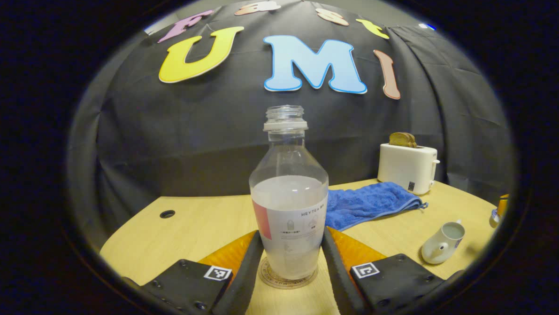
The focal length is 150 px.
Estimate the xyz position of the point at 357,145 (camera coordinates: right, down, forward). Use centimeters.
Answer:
(29.3, -5.5, 51.0)

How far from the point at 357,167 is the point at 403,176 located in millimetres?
196

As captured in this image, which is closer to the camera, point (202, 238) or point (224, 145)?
point (202, 238)

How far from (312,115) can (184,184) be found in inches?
20.26

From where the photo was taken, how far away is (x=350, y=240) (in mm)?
94

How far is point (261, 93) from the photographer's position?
430 mm

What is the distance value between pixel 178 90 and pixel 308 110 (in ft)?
1.49

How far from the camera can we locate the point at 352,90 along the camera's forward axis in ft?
1.50

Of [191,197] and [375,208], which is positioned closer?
[375,208]

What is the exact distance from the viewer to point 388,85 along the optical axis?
48.0cm

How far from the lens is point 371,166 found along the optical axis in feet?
1.78

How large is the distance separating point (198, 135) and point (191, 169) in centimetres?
13.4

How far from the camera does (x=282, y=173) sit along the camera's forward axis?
0.315 feet

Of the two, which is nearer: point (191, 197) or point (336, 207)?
point (336, 207)

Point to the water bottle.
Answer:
(289, 199)

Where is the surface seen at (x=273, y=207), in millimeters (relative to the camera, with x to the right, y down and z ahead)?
(-4, 36, 92)

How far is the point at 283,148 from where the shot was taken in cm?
10.2

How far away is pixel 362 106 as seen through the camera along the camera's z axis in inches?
18.79
